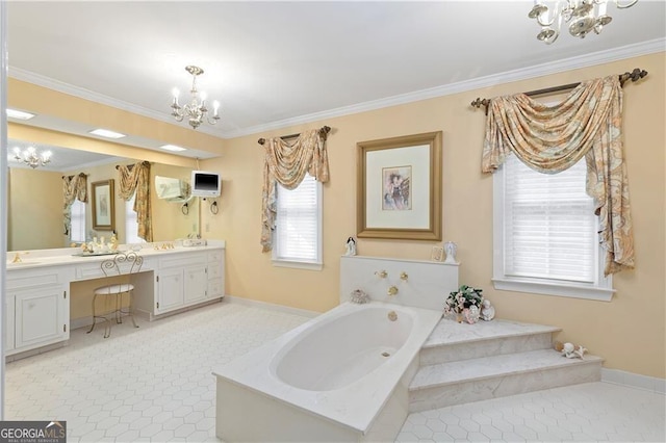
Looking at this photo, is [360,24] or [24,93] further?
[24,93]

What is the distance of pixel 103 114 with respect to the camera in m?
3.21

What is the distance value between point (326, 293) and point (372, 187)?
1476 millimetres

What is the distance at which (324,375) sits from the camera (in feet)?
8.33

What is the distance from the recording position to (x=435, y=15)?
6.50ft

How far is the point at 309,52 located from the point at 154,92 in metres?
1.81

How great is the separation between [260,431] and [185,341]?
1.95 metres

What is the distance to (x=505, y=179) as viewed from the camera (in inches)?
111

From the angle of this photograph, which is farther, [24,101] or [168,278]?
[168,278]

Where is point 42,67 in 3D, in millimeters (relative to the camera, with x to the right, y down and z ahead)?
(-2540, -1349, 2570)

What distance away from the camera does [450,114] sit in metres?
3.06

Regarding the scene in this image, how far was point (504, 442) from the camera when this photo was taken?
1798 mm

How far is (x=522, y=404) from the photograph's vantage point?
7.10 feet

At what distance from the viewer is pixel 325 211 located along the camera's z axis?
3801 mm

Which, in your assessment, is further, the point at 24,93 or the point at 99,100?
the point at 99,100

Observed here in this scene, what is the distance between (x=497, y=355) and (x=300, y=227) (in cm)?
262

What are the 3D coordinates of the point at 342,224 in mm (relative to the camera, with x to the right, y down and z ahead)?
(124, 33, 3682)

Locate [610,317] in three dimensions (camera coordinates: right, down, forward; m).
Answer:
(2.29, 0.79, 2.43)

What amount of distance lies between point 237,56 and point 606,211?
10.7 ft

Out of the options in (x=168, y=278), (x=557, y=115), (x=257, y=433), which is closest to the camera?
(x=257, y=433)

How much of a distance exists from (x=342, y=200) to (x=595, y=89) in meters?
2.53

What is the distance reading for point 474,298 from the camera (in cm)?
284

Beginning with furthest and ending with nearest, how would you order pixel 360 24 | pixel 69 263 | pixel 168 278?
pixel 168 278 → pixel 69 263 → pixel 360 24
